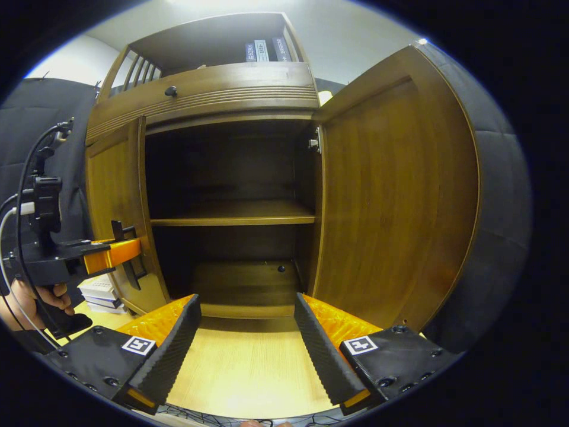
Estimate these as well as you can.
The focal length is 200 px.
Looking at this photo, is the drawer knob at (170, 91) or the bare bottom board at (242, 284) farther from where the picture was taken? the bare bottom board
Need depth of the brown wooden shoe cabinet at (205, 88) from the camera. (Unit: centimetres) 27.7 cm
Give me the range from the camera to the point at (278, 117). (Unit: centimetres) 31.7 cm
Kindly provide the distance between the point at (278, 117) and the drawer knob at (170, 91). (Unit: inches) 9.0 in
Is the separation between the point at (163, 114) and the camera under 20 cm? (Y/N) N
